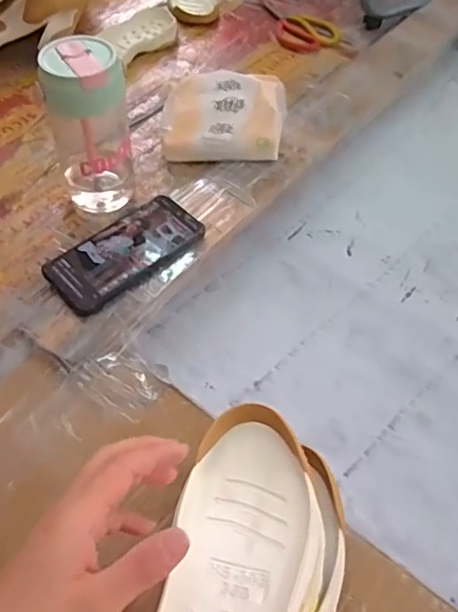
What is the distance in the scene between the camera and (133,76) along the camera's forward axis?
0.81m

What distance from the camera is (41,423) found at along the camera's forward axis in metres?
0.50

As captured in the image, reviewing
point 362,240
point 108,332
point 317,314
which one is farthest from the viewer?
point 362,240

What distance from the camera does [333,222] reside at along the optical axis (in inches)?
28.30

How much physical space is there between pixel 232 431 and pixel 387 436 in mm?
188

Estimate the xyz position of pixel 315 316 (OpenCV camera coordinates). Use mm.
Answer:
(96, 11, 631)

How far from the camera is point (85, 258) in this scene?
58.4 centimetres

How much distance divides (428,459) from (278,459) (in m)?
0.19

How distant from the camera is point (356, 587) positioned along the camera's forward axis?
0.44m

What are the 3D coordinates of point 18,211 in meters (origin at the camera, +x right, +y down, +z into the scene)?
(-0.247, -0.111, 0.647)

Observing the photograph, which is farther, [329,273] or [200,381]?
[329,273]

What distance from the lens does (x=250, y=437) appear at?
0.43m

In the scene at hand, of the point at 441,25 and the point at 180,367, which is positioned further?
the point at 441,25

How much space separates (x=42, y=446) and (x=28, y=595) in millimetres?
237

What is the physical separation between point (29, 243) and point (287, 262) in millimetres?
301

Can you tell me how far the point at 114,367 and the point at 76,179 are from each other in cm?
25.0

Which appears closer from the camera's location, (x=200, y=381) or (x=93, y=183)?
(x=200, y=381)

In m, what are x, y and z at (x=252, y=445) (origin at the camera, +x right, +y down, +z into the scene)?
(0.018, 0.102, 0.427)

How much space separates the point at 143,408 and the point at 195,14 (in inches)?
28.34

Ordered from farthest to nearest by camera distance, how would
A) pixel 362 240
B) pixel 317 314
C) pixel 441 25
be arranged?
pixel 441 25 > pixel 362 240 > pixel 317 314

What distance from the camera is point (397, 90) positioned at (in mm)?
832

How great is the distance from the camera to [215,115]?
2.194 ft

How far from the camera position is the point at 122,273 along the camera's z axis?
1.886 feet
